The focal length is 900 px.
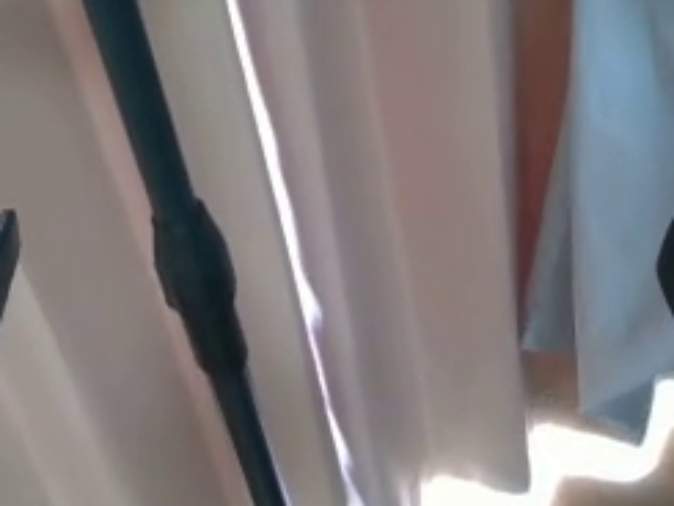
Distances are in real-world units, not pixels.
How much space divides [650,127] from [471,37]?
0.461ft

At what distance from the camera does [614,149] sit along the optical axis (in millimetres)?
625

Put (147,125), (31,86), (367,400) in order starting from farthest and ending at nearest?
(367,400)
(31,86)
(147,125)

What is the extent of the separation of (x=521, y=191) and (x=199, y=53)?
1.095 ft

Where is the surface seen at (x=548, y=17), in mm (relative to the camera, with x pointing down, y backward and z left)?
(-181, -697, -162)

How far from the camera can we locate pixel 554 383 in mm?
1041

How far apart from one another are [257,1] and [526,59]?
25.1cm

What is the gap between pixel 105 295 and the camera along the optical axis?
0.69 m

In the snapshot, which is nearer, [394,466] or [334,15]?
[334,15]

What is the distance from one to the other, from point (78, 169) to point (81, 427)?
25.5 centimetres

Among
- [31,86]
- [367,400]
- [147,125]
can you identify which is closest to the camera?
[147,125]

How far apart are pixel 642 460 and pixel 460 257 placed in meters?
0.53

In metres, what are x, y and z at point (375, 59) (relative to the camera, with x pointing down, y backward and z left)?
(-0.140, -0.648, -0.027)

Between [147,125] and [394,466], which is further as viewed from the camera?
[394,466]

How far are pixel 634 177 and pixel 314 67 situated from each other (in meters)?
0.23

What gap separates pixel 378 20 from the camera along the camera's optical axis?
62.8 cm

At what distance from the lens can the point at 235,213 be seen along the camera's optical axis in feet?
2.19

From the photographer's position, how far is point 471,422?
0.94 m

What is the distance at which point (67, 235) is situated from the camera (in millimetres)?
639

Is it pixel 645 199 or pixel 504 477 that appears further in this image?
pixel 504 477

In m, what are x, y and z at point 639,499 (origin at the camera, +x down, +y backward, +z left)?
(0.303, -1.111, -0.371)

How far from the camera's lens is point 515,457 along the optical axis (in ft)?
3.24

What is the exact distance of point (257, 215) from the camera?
66.5 centimetres
